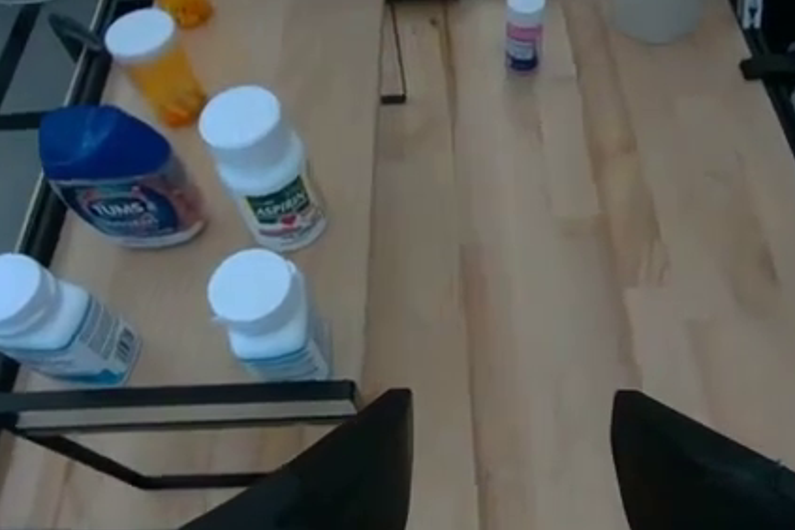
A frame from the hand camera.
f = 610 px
- Swinging the camera left or right: which one points it more away from the white bottle @ (34, 314)?
[A] left
[B] right
- B
- Would the horizontal pixel coordinate of the centre be smaller than that of the white bottle @ (34, 314)?
[A] yes
[B] no
- B
